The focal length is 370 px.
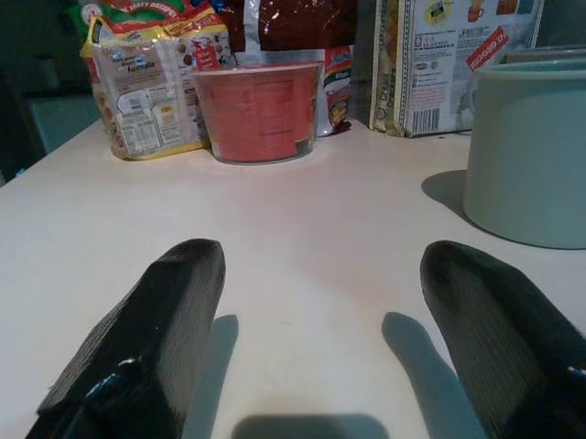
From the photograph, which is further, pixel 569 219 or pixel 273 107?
pixel 273 107

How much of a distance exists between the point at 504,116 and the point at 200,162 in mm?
271

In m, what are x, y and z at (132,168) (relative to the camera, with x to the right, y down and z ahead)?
(-0.158, -0.048, 0.358)

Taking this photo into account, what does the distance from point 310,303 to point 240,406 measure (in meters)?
0.052

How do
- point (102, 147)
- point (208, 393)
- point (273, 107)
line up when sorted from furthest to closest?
point (102, 147)
point (273, 107)
point (208, 393)

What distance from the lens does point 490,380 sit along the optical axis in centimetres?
7.2

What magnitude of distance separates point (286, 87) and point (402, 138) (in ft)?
0.495

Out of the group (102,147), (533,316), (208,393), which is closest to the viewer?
(533,316)

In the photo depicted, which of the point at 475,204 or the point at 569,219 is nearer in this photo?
the point at 569,219

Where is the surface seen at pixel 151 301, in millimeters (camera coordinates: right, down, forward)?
(-27, 16, 70)

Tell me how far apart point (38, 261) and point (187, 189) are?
0.383 feet

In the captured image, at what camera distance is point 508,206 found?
17.6 cm

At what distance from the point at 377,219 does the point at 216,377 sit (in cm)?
13.4

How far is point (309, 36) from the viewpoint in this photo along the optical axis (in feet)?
1.276

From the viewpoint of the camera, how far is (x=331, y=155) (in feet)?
1.175

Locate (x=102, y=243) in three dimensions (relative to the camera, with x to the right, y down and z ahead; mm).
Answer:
(-111, 14, 211)

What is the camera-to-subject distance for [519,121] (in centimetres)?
16.1

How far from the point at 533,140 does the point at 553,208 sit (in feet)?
0.105

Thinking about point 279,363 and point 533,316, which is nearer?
point 533,316

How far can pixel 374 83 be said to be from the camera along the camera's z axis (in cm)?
42.6

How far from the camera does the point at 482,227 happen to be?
0.639ft

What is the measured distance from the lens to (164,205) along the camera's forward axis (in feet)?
0.866

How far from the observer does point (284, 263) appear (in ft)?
0.591
